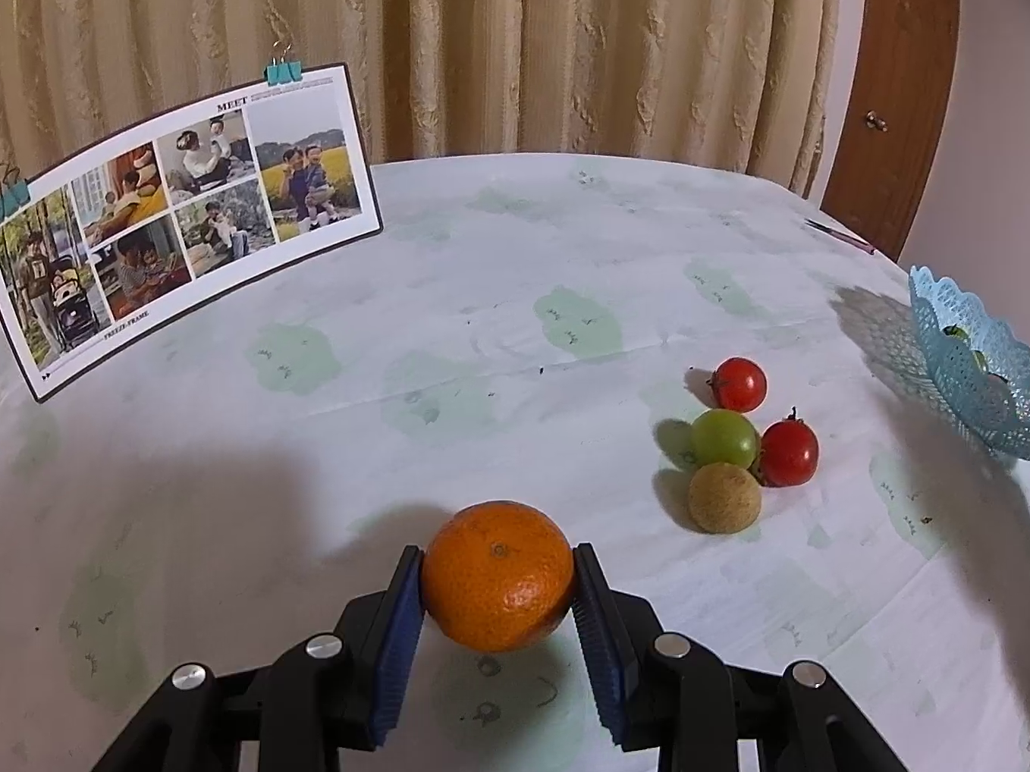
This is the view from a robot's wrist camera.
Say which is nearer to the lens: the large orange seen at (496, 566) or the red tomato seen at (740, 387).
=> The large orange, I think.
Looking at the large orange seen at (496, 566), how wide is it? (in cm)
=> 3.5 centimetres
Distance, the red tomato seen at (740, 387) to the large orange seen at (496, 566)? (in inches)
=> Roughly 6.1 inches in a straight line.
